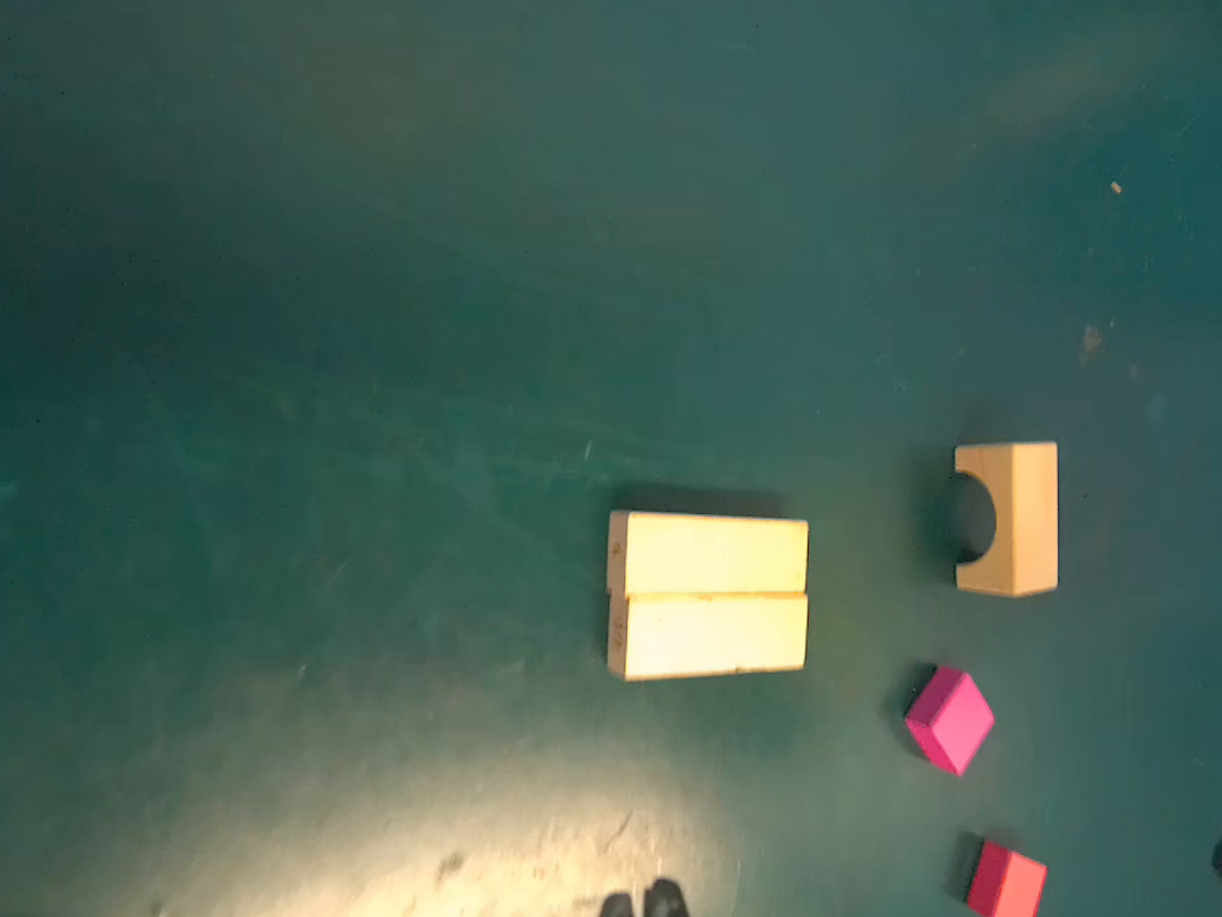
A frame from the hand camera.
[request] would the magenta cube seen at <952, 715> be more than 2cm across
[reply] yes
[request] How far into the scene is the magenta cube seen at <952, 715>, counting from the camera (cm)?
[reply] 30.2cm
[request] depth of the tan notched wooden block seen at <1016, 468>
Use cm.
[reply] 29.3cm
